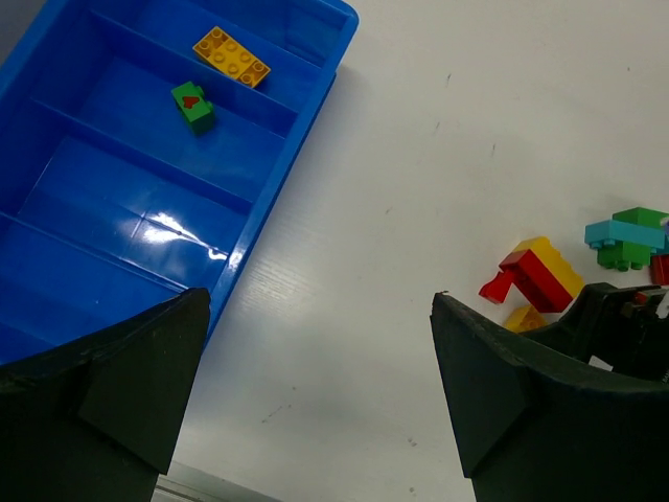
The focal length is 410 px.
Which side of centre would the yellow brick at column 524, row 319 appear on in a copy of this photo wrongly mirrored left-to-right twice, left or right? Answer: right
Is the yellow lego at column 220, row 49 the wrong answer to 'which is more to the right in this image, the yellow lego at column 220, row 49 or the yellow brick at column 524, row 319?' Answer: yes
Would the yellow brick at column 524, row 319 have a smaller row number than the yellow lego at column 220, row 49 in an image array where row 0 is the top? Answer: no
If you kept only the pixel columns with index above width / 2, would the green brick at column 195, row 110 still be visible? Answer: no
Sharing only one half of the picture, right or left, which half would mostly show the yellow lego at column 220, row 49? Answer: left
